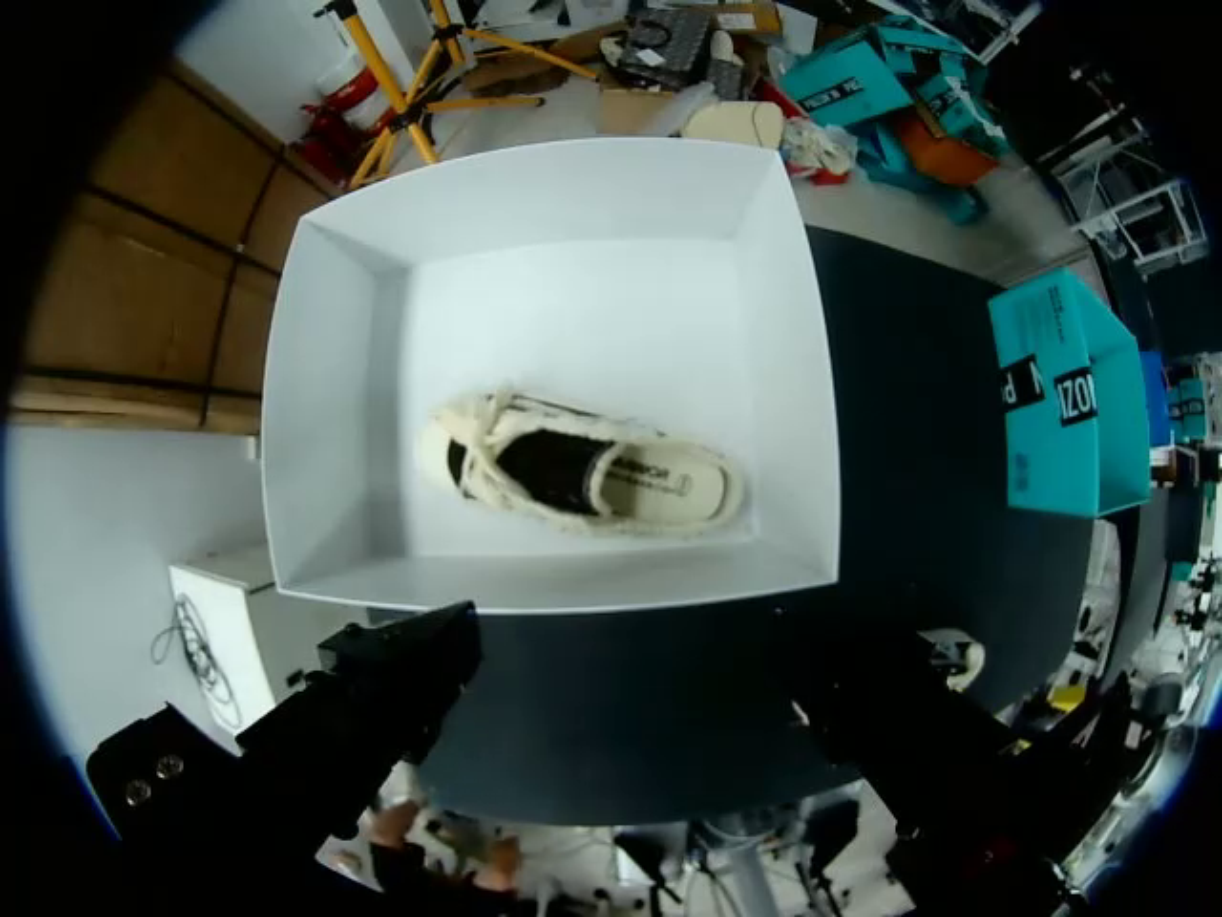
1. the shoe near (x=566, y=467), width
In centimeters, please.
The shoe near (x=566, y=467): about 8.0 cm.
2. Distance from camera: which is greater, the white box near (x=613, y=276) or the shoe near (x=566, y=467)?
The white box is the more distant one.
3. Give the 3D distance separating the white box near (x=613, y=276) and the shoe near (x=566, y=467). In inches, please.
I get 7.5 in.
